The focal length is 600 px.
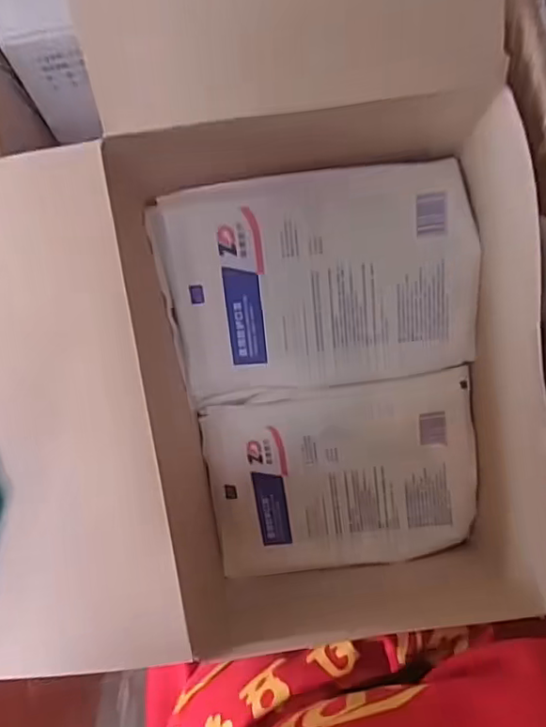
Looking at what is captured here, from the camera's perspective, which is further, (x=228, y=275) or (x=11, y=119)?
(x=11, y=119)

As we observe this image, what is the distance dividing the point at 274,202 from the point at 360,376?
12.0cm

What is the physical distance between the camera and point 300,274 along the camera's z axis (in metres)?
0.402

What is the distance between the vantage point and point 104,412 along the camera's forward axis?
0.305m

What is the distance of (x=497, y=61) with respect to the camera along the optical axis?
0.312 meters

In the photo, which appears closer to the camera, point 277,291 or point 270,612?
point 277,291

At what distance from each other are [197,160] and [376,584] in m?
0.318

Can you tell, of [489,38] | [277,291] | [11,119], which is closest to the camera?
[489,38]

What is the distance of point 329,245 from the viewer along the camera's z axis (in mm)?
398

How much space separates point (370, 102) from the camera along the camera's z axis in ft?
1.107

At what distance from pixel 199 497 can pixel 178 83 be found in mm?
259

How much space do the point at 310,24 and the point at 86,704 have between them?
58.1 cm

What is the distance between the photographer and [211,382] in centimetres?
42.3

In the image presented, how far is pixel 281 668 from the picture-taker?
12.59 inches

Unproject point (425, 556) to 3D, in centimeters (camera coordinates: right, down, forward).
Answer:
(11.8, 15.2, 43.1)

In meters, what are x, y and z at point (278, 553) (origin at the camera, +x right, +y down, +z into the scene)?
(0.005, 0.152, 0.444)

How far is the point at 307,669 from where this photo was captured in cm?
31.1

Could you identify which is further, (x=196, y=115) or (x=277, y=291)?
(x=277, y=291)

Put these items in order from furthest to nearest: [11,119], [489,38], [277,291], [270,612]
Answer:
[11,119]
[270,612]
[277,291]
[489,38]

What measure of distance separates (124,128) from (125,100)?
0.037 feet

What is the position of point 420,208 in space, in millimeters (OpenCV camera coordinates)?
(92, -87, 389)

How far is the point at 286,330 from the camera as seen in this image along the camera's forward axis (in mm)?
408

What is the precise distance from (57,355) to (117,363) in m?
0.029
